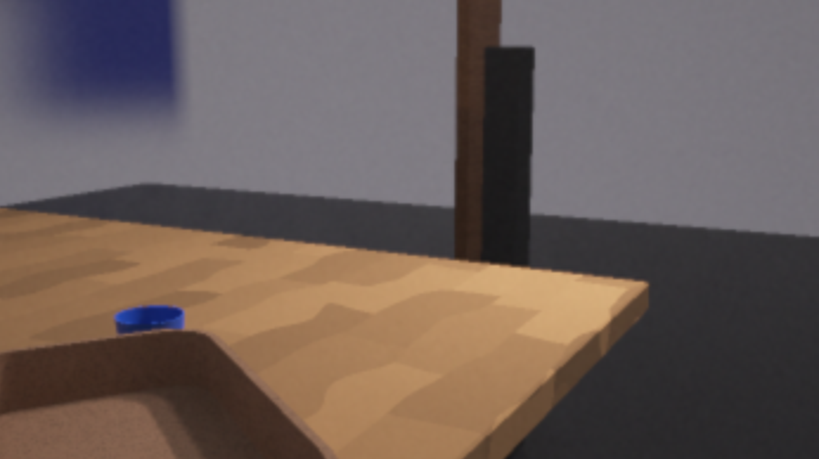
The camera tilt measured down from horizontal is 11°.
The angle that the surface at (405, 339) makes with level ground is 0°.
